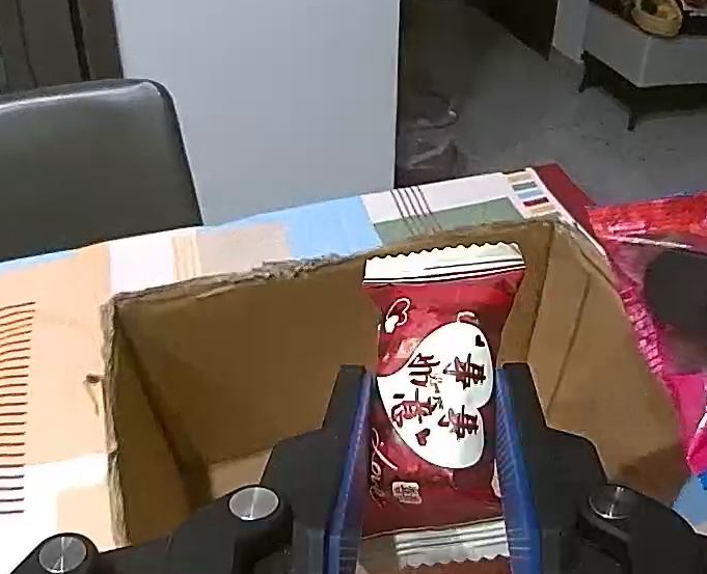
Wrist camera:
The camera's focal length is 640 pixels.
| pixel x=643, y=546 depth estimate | 6.9 centimeters. |
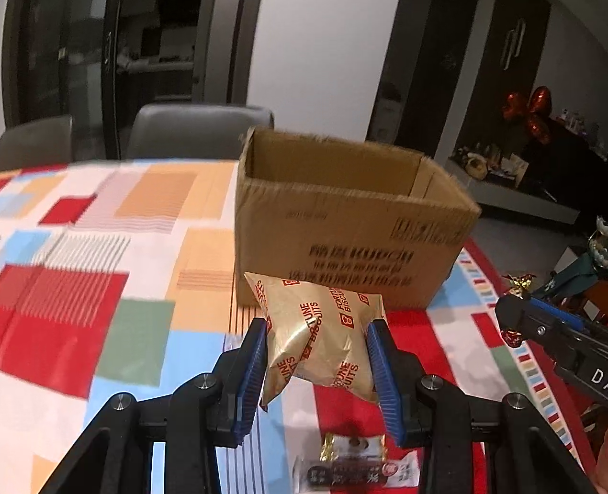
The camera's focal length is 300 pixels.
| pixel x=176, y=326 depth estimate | 28.1 centimeters. |
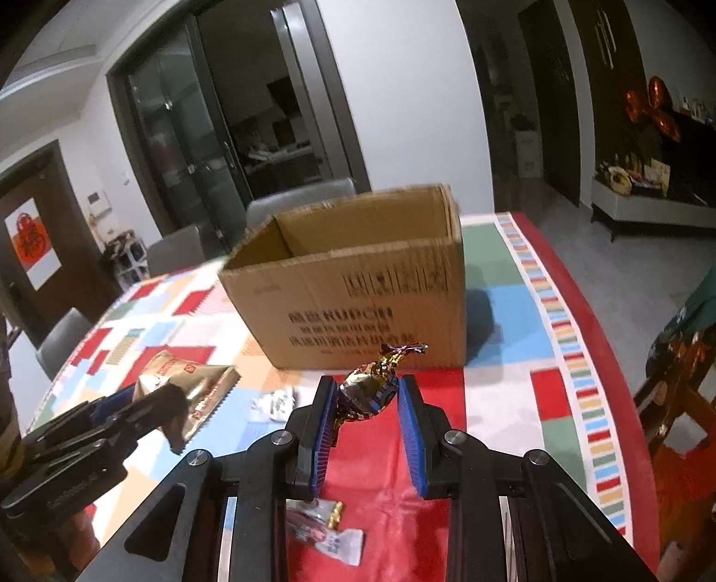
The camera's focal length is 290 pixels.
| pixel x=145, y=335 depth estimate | 55.3 centimeters. |
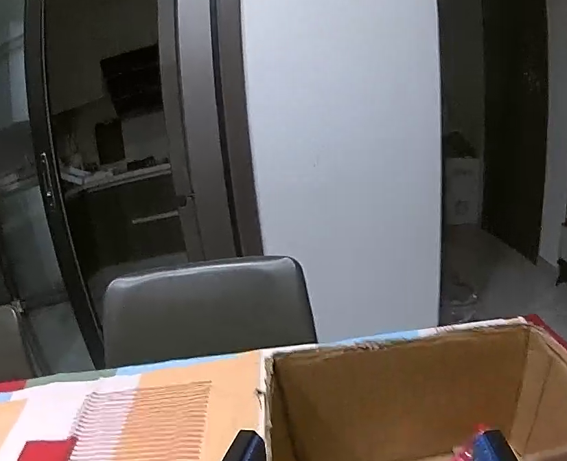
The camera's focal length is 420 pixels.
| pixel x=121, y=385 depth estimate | 58.2 centimeters. |
